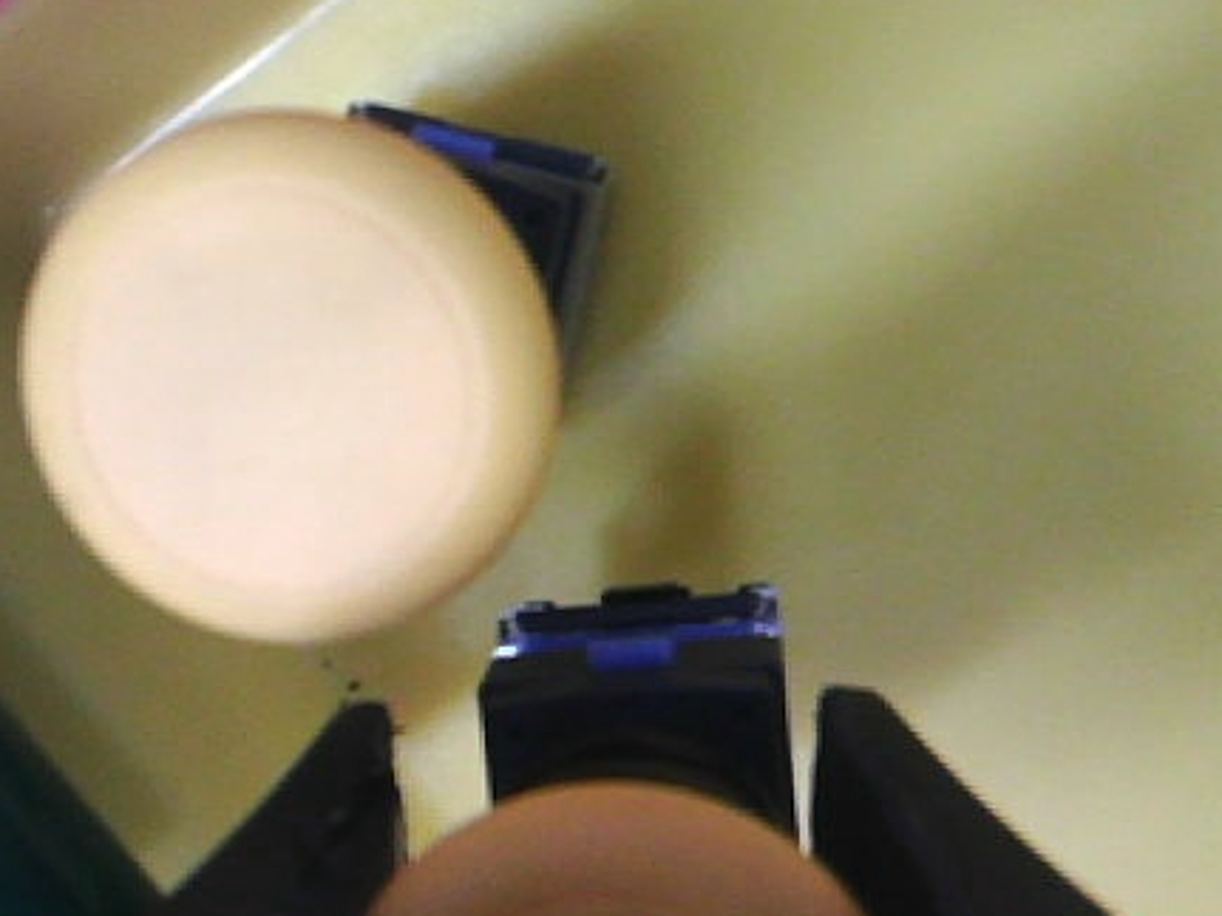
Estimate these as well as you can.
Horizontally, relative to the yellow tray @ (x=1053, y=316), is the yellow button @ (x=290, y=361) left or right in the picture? left
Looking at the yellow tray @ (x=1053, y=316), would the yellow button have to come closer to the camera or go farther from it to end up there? farther
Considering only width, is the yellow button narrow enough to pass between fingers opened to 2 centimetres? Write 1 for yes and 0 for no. 0
